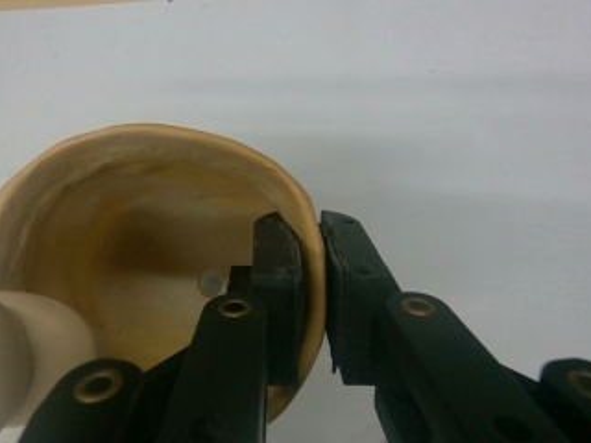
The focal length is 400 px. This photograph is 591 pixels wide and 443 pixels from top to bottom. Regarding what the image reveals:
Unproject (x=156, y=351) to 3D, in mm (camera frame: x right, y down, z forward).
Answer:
(-50, 47, 141)

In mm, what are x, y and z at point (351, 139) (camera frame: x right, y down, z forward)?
(26, -38, 190)

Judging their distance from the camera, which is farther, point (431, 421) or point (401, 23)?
point (401, 23)

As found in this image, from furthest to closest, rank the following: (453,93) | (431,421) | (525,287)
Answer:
(453,93), (525,287), (431,421)

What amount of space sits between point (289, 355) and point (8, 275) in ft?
0.32

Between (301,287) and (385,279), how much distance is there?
0.054ft

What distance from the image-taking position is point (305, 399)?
166 mm

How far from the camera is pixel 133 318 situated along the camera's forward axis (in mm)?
143

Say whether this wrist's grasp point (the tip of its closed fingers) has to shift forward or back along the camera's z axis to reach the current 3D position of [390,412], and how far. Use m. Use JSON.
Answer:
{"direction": "back", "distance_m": 0.042}

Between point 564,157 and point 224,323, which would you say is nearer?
point 224,323

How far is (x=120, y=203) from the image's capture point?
0.450 ft

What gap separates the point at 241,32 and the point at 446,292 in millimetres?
165

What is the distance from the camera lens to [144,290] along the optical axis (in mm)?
145

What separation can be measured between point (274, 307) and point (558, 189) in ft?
0.49

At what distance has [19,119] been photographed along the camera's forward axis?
221 mm

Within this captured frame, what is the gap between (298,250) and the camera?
3.62 inches

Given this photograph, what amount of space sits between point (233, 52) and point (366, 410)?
183mm

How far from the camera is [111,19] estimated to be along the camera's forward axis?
22.9 centimetres

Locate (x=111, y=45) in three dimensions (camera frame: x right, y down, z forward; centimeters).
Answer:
(-10.6, -10.2, 22.4)

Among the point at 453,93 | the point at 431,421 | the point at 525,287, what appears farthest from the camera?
the point at 453,93

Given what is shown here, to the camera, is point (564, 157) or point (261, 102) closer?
point (564, 157)

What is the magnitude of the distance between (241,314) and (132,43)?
0.690 ft

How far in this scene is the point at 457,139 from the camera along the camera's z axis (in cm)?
18.3

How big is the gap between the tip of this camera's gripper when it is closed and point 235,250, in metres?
0.04

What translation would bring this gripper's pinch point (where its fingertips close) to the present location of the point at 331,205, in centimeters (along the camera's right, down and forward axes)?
(1.5, -1.3, 7.1)

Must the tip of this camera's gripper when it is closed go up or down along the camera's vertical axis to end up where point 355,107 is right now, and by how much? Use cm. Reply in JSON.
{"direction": "up", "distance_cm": 6.1}

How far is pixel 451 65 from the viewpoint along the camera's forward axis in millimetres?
192
